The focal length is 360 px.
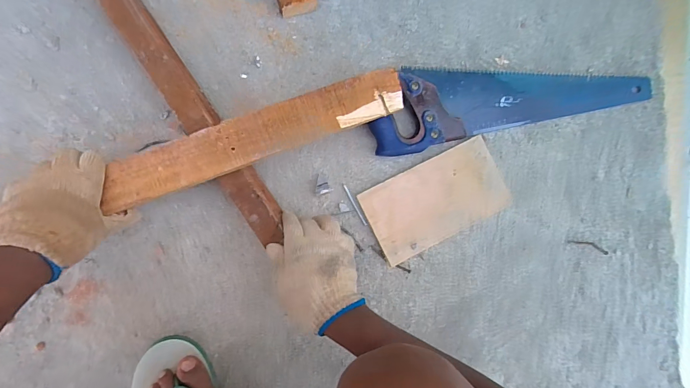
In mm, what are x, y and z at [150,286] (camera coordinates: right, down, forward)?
(-291, 138, 544)

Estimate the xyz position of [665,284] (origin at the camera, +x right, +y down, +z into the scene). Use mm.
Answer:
(560, 158, 636)

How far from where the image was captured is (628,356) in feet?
2.011

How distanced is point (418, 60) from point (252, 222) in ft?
1.210

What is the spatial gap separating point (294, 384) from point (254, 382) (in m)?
0.059

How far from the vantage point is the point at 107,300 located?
53.6cm

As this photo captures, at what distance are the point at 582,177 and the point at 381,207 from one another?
360mm

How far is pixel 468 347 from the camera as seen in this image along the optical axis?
0.586 metres

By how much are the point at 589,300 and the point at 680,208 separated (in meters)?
1.820

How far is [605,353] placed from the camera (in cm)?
61.2

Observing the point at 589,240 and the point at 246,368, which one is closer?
the point at 246,368

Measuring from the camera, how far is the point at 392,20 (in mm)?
584

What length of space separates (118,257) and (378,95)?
444mm

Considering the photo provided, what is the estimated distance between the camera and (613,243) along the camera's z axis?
0.621 meters

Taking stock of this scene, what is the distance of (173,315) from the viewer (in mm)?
542

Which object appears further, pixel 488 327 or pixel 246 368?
pixel 488 327

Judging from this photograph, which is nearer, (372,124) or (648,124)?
(372,124)

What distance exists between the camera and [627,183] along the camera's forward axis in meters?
0.635

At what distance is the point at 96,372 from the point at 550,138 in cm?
79.7

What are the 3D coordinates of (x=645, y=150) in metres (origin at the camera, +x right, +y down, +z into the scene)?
(0.518, -0.076, 0.628)

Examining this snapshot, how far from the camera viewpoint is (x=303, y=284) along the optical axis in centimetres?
55.5
